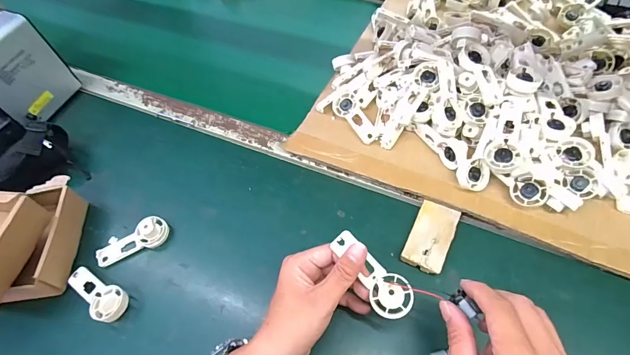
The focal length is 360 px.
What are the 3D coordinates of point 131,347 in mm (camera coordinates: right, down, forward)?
(-214, 198, 420)

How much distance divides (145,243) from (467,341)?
1.292ft

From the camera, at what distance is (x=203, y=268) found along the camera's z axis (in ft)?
1.530

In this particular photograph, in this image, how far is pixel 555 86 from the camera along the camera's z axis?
51.8 centimetres

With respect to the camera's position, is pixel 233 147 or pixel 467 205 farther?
pixel 233 147

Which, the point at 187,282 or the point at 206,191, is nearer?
the point at 187,282

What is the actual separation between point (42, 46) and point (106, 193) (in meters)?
0.273

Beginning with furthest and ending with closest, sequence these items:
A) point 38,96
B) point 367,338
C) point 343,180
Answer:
point 38,96 → point 343,180 → point 367,338

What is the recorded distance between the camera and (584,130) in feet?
1.622

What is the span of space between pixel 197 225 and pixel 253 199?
0.272 feet

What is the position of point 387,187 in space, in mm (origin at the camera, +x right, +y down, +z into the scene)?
(100, 14, 498)

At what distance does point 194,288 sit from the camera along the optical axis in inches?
17.82

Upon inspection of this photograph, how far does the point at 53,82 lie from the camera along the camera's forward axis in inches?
24.16

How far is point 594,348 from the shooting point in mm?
374

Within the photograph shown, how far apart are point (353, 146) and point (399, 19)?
0.278 m

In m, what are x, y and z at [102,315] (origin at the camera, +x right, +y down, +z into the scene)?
(-0.245, 0.159, 0.417)

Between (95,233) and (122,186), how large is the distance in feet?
0.257

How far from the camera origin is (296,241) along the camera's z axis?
472 mm

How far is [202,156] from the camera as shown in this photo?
1.826 ft

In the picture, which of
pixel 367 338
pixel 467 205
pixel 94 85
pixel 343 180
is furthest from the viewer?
pixel 94 85

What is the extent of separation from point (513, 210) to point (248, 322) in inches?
13.57

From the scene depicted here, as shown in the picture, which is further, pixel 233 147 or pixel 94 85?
pixel 94 85

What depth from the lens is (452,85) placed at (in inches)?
18.79
